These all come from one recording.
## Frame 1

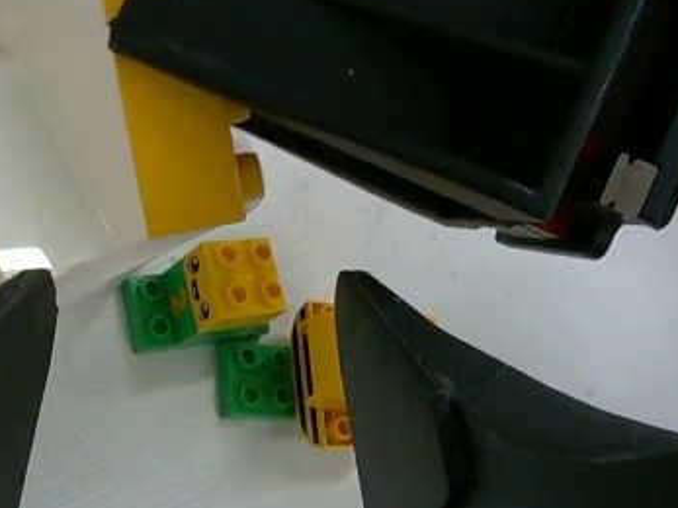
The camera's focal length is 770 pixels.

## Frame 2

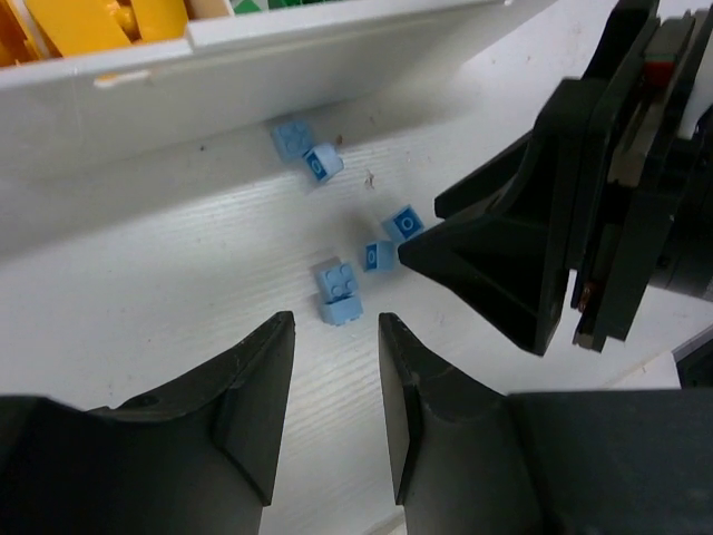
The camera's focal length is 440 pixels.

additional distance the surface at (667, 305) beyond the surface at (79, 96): 21.8 cm
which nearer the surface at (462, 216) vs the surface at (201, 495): the surface at (201, 495)
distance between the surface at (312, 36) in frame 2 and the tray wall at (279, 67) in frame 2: 2.0 cm
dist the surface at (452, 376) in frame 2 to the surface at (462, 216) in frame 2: 9.4 cm
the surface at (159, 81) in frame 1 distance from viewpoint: 13.6 cm
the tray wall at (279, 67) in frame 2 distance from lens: 15.0 cm
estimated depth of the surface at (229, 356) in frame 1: 32.6 cm
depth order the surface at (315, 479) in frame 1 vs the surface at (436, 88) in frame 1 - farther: the surface at (315, 479) in frame 1
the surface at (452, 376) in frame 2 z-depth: 9.0 cm
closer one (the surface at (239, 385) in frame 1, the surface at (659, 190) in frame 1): the surface at (659, 190) in frame 1
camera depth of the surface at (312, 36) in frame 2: 13.5 cm
